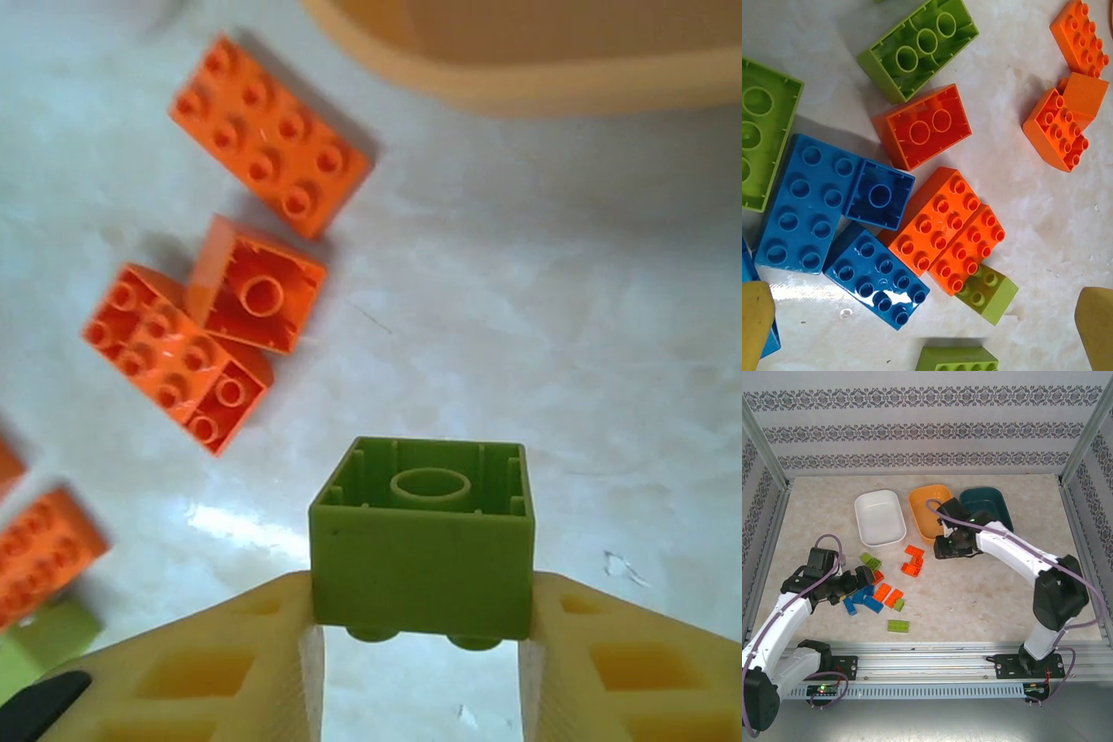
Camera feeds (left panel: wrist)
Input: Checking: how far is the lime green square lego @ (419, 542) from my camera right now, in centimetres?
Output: Around 8.3 centimeters
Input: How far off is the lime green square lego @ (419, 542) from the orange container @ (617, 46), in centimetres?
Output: Around 16.0 centimeters
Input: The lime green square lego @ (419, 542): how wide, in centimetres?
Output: Around 3.1 centimeters
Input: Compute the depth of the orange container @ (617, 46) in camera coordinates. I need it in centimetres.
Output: Around 17.5 centimeters
